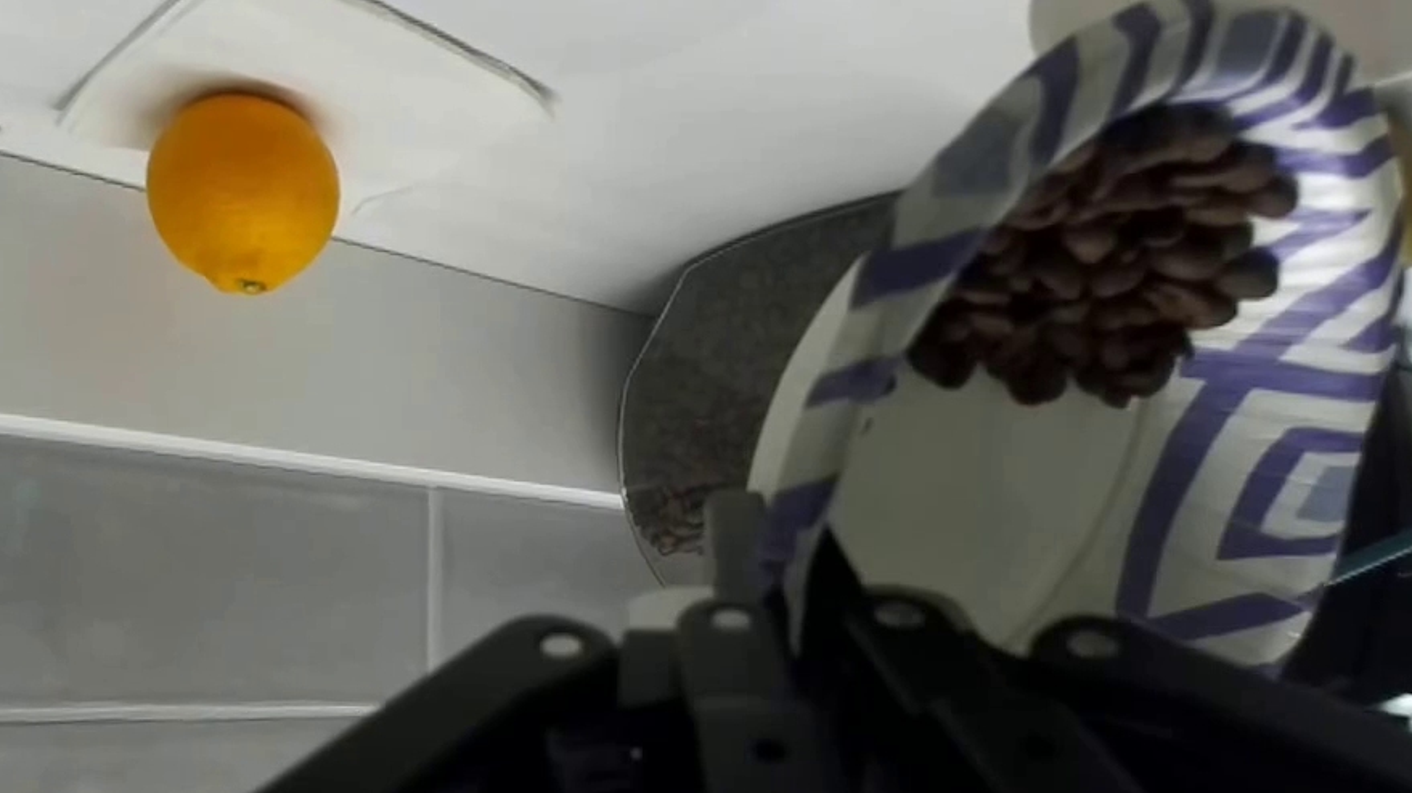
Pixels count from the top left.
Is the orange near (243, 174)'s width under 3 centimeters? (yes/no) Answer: No.
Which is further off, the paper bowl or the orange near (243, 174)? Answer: The orange.
